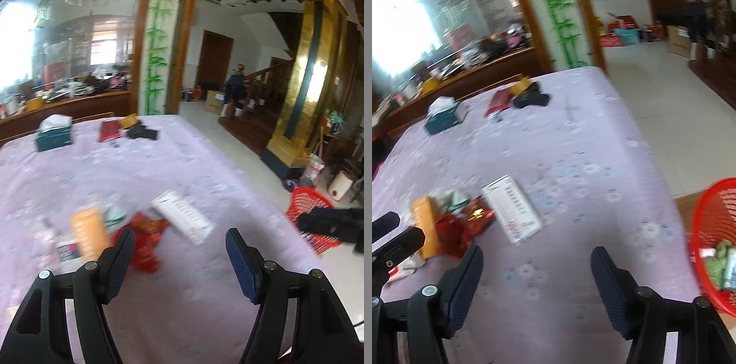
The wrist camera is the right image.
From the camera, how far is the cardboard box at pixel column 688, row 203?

0.404 m

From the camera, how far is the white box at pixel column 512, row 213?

0.310 m

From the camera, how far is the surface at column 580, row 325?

0.203 m

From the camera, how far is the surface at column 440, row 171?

0.487 m

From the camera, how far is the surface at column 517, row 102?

0.578 m

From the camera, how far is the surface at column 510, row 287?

0.257 m

